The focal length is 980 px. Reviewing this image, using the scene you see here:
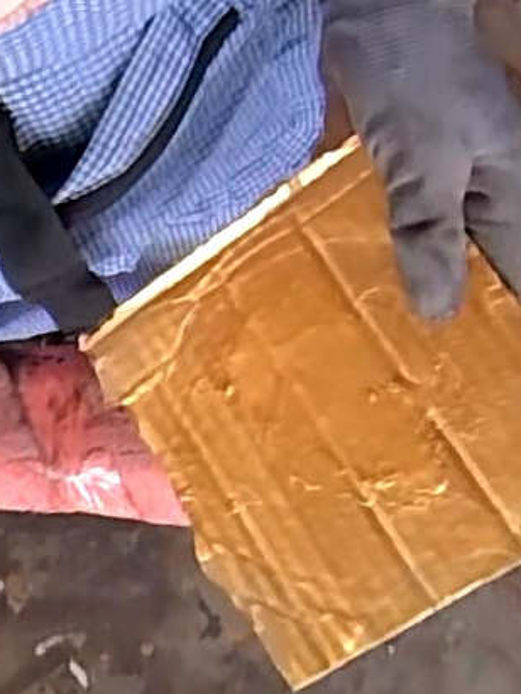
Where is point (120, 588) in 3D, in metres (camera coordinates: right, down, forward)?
(-0.183, 0.310, 1.275)

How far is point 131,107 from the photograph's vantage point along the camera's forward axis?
0.377 metres

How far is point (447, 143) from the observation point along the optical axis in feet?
1.114

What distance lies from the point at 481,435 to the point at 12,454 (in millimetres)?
271

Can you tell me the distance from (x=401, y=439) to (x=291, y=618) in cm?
8.1

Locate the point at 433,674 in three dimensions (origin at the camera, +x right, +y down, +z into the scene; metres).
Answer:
(0.219, 0.421, 1.339)

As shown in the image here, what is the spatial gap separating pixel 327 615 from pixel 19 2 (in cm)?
24.6

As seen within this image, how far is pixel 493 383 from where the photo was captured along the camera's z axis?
36.2 cm

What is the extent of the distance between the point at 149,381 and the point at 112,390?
17 mm

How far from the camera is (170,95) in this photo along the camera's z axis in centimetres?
38.3

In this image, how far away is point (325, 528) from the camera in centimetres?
38.2

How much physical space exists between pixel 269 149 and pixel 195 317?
0.516 feet

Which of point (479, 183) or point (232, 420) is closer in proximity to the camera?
point (479, 183)

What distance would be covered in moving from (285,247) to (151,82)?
0.084 metres

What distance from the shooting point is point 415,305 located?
14.15 inches

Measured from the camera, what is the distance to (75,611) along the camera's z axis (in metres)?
1.255

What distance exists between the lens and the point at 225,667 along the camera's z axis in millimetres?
1316

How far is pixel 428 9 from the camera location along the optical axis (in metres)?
0.334

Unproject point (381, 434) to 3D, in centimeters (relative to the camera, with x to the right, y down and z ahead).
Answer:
(4.4, 3.2, 37.6)
